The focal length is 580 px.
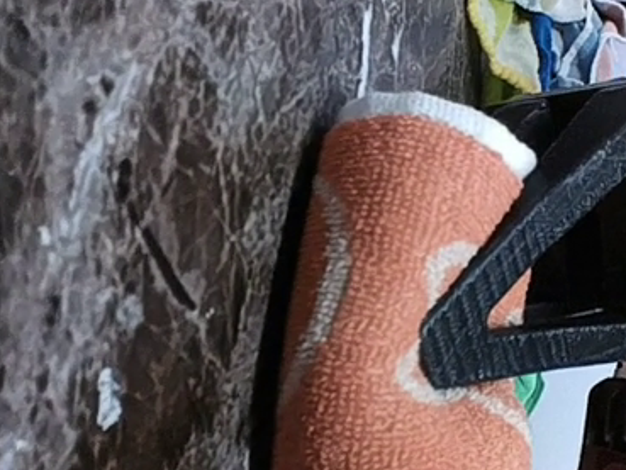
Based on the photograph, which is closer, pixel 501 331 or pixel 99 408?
pixel 99 408

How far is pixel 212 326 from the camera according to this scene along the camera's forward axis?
0.091 meters

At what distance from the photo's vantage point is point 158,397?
80mm

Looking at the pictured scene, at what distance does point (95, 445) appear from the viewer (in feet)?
0.222

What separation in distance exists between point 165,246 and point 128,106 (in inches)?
0.80

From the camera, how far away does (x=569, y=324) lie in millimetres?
112

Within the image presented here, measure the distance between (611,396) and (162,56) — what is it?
0.165 m

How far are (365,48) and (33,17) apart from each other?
3.96 inches

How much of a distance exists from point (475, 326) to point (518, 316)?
0.63 inches

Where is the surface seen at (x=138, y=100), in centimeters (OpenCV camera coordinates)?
(-2.3, -1.7, 7.2)

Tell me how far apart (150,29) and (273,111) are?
0.035 m

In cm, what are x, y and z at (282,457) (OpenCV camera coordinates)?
(-0.6, 3.8, 9.6)

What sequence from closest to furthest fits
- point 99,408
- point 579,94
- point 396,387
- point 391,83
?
point 99,408 < point 396,387 < point 579,94 < point 391,83

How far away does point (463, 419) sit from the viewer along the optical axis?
0.323 ft

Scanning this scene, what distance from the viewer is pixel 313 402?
0.093m

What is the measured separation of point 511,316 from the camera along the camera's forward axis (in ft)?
0.359

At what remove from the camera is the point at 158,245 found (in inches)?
3.07

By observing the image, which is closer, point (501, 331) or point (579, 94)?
point (501, 331)

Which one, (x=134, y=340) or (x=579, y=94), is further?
(x=579, y=94)

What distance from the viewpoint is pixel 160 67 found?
0.246 ft

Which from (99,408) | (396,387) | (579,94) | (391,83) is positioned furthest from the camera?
(391,83)

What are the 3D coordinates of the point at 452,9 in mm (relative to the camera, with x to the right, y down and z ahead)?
(58, -97, 230)

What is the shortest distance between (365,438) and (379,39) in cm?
10.6
